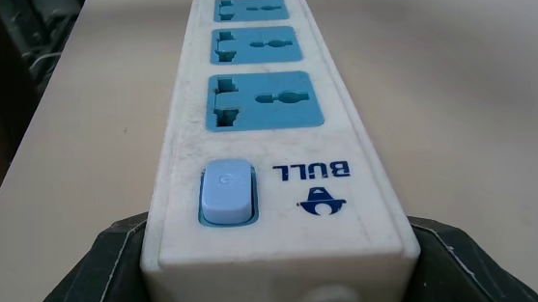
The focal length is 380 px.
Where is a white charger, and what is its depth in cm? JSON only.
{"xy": [277, 222], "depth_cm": 7.7}
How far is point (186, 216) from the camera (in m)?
0.080
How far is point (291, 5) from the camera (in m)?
0.176
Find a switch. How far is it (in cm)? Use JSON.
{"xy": [228, 184], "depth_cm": 8.1}
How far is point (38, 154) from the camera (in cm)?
15.8
